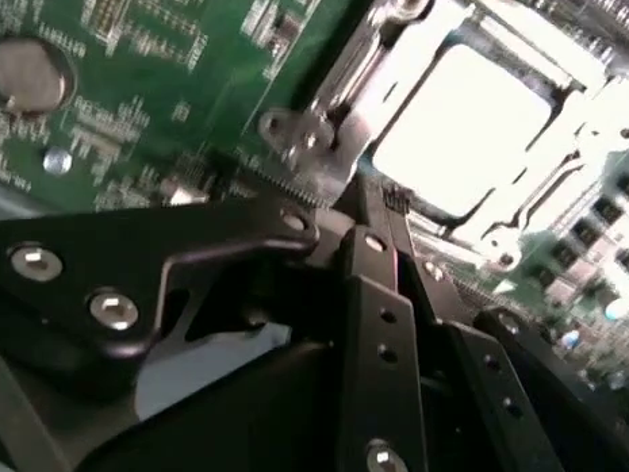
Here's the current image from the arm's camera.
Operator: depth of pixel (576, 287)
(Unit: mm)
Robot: 191 mm
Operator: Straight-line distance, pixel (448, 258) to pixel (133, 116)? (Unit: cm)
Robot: 11.4 cm
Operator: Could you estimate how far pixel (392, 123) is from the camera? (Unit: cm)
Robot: 15.6 cm
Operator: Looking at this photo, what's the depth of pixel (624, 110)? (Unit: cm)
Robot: 15.9 cm
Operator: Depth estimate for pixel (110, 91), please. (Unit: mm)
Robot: 159 mm
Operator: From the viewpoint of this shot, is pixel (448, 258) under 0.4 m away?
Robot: Yep
